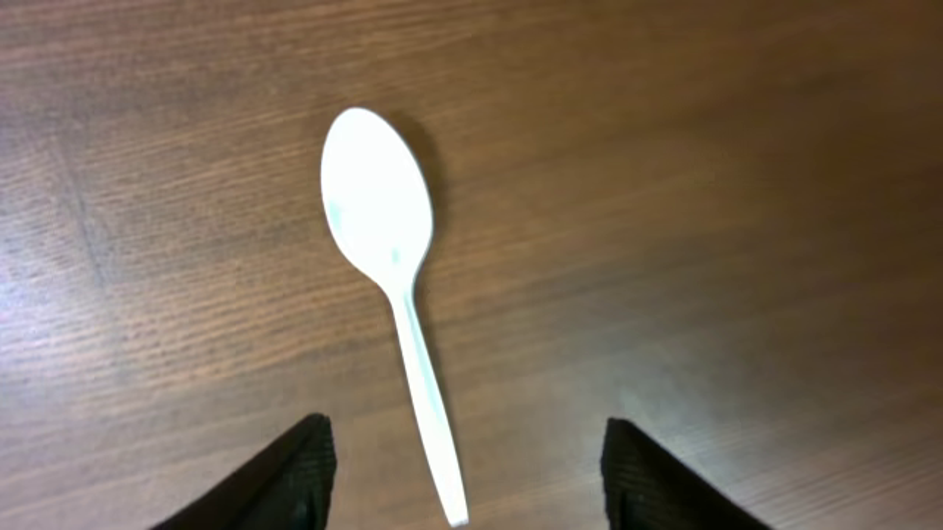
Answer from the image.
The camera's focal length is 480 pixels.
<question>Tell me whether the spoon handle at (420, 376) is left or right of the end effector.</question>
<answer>left</answer>
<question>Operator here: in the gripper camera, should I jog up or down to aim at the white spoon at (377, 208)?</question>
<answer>up</answer>
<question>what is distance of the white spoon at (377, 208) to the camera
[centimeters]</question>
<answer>17.1</answer>
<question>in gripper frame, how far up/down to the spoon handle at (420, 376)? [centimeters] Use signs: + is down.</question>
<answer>4.8</answer>
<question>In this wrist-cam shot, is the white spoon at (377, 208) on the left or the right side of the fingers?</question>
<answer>left</answer>
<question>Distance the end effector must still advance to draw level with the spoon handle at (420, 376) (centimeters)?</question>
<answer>8.2</answer>
